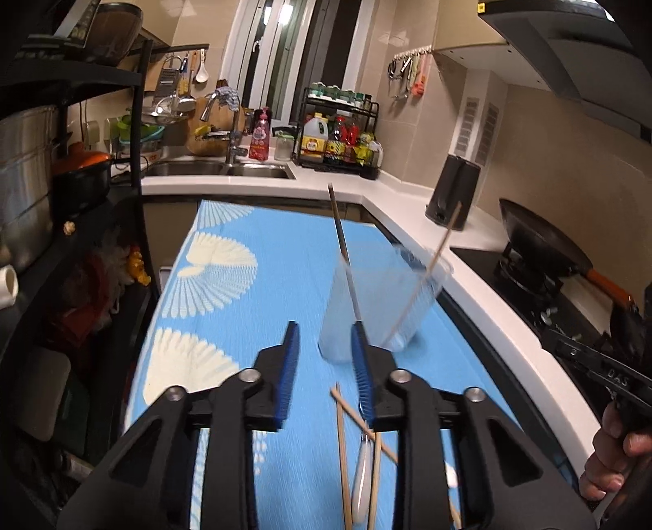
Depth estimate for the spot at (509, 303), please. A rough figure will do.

44 centimeters

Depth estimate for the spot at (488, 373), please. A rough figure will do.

34 centimeters

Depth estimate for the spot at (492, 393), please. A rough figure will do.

30 centimeters

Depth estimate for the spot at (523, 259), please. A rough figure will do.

53 centimeters

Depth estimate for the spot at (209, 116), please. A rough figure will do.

85 centimeters

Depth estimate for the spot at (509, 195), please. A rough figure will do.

84 centimeters

